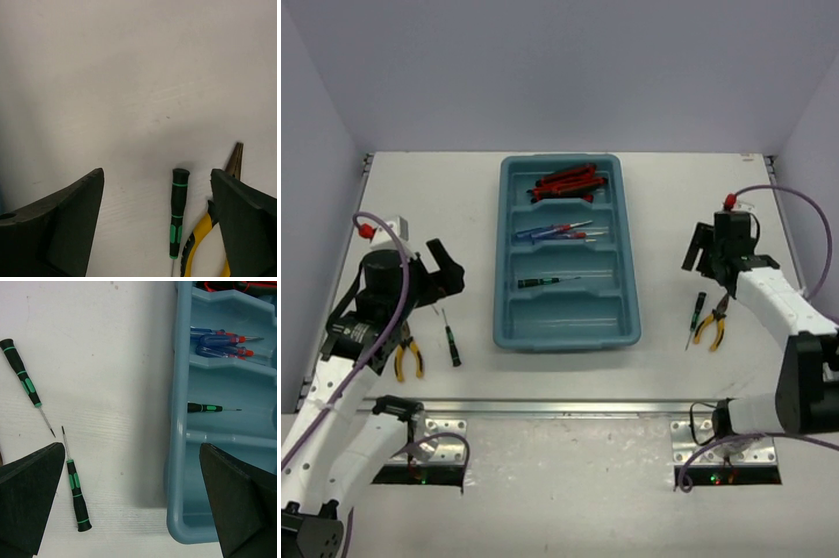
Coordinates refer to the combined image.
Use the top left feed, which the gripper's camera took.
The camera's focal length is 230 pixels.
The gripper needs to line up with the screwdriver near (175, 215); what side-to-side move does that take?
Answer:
1.9 cm to the right
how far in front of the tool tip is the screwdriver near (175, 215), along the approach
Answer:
1.6 cm
